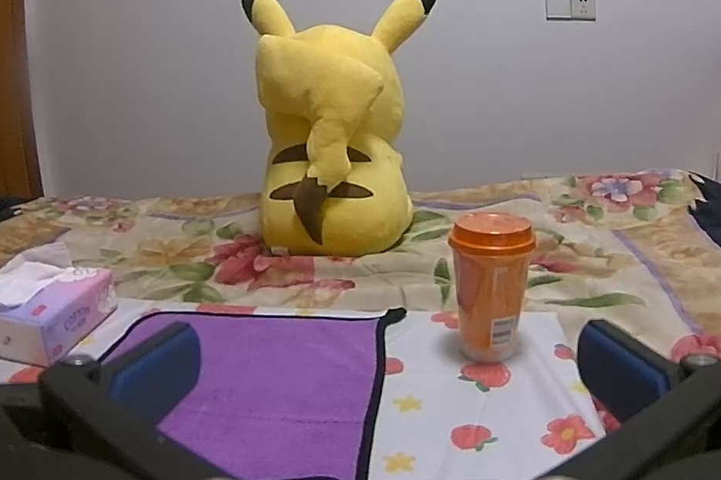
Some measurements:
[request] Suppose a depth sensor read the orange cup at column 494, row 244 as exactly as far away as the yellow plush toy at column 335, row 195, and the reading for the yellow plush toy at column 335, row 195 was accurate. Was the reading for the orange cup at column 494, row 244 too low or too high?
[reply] too high
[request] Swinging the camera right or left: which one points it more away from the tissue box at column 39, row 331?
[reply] right
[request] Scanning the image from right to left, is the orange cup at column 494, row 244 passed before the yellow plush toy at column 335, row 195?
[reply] yes
